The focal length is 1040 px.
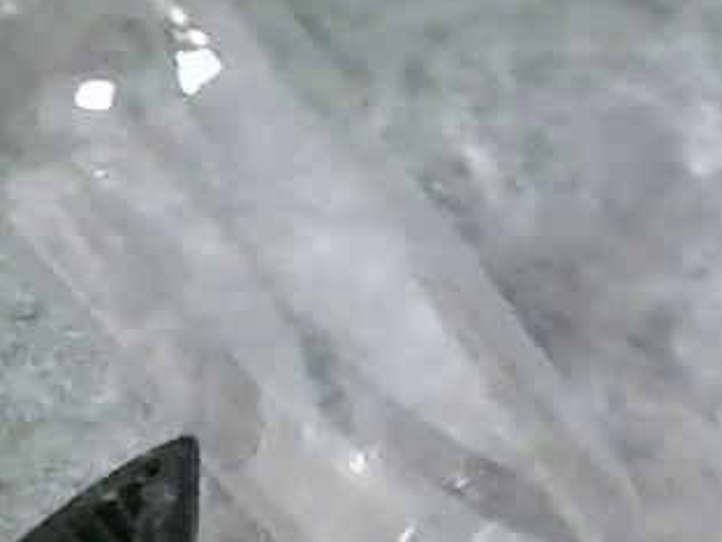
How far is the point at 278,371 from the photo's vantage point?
14.6cm

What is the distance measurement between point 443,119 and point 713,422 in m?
0.066

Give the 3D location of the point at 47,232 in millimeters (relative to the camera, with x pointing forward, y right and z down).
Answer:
(142, -43, -5)

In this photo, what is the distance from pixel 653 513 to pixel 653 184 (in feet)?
0.181

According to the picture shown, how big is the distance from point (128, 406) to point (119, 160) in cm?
3.8

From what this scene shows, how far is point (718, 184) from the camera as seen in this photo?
0.152 metres

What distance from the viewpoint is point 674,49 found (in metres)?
0.145

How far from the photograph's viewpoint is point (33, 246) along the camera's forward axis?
143 millimetres

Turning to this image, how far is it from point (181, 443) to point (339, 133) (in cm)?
4.7

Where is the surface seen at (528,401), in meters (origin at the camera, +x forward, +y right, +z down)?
(0.159, 0.025, 0.020)

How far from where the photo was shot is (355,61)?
14.1 cm

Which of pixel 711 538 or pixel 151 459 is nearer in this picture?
pixel 151 459

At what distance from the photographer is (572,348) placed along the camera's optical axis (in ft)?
0.520

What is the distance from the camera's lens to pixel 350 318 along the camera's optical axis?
147 mm

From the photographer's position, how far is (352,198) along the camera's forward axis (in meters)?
0.145

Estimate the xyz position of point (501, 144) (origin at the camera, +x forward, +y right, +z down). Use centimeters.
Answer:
(14.7, 1.9, -1.8)

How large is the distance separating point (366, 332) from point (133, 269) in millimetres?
34

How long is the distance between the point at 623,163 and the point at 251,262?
0.054 meters

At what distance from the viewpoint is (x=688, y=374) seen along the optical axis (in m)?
0.162
